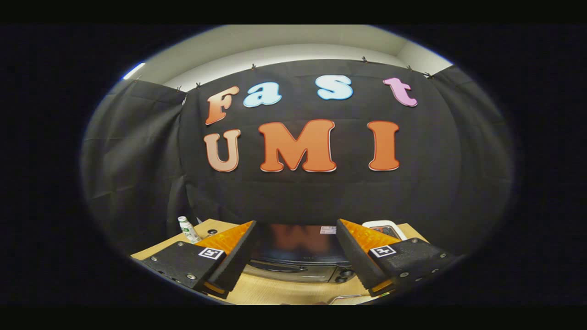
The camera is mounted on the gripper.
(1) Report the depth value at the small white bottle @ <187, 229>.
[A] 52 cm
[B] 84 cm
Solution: [A] 52 cm
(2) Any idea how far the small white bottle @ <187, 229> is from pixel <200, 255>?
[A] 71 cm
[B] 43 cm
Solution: [A] 71 cm
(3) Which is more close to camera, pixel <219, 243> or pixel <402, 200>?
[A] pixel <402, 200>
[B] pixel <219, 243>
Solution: [B] pixel <219, 243>
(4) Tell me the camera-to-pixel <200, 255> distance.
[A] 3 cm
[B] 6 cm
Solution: [B] 6 cm
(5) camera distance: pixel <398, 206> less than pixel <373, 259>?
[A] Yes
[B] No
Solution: [B] No
